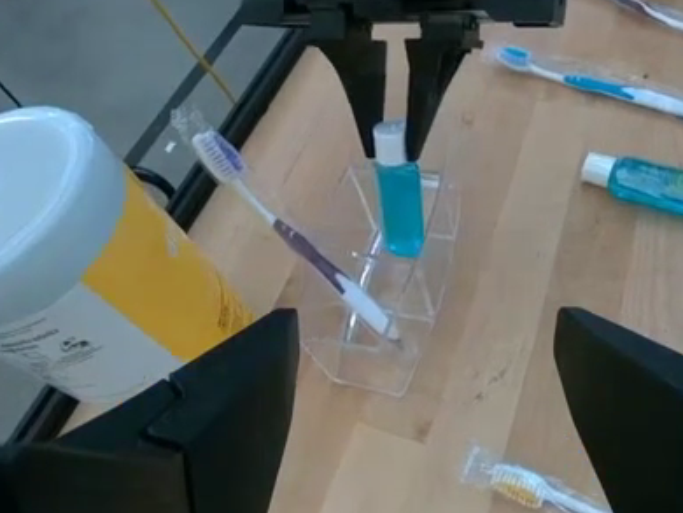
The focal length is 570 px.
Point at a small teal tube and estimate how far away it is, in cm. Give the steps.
Location: (666, 188)
Edges: (645, 205), (656, 162)
Size in the image = √((656 − 645)² + (205 − 162)²) = 44 px
Actual size ≈ 3.2 cm
Depth = focal length × actual size ÷ size in the image = 570 × 3.2 ÷ 44 = 41.5 cm
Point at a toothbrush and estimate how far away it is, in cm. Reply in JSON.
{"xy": [514, 56], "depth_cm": 50.3}
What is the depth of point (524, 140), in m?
0.46
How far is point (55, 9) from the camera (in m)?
2.65
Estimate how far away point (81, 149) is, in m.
0.24
